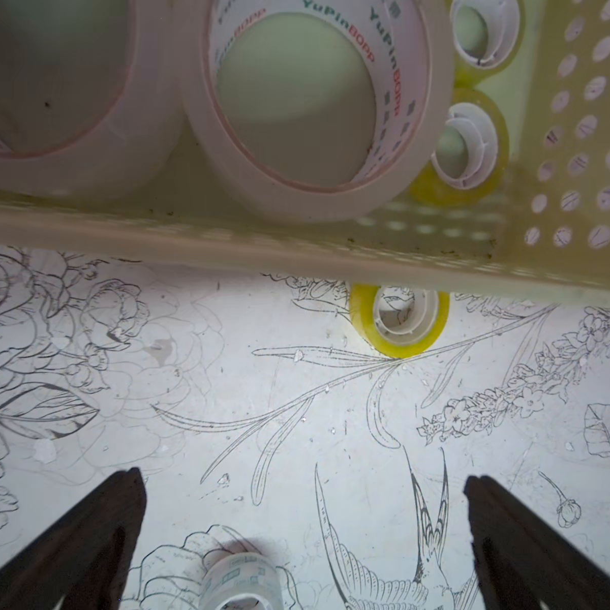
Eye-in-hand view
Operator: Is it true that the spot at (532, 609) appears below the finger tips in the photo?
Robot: yes
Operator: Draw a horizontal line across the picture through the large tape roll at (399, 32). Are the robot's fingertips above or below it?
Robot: below
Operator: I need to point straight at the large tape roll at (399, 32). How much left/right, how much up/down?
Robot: 3.6 cm to the right; 11.4 cm up
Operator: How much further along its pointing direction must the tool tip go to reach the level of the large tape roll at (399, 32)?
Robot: 9.6 cm
